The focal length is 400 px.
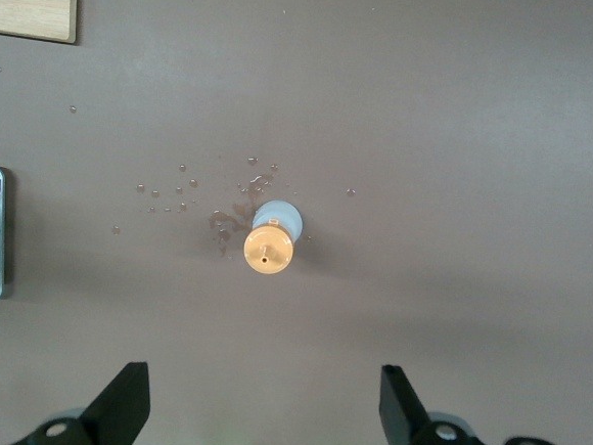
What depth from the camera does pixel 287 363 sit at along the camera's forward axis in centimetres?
61.8

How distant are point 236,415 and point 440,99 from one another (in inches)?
22.62

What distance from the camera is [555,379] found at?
613mm

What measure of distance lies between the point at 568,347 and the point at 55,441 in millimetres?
711

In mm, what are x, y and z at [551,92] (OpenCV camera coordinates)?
(348, -177, 541)

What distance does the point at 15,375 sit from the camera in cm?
63.0

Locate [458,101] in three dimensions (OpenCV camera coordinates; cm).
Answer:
(22.3, -16.6, 54.6)

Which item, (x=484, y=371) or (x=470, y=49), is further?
(x=484, y=371)

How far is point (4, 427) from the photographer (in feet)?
2.12

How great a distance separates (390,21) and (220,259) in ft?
1.33

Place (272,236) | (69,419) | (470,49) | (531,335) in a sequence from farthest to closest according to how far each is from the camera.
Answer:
(531,335), (470,49), (272,236), (69,419)

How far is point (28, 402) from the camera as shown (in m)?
0.64

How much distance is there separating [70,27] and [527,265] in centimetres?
72.5

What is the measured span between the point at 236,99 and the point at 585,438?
2.488ft

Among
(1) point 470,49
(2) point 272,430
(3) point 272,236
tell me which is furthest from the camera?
(2) point 272,430

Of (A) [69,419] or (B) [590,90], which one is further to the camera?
(B) [590,90]

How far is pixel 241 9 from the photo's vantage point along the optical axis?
0.53m

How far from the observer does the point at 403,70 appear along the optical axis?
0.54 m

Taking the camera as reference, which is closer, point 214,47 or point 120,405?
point 120,405

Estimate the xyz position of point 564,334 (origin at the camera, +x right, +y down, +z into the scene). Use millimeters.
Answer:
(411, 171, 600)

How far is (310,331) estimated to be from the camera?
0.61m

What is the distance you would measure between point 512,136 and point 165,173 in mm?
494

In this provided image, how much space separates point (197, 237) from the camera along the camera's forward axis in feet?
1.92
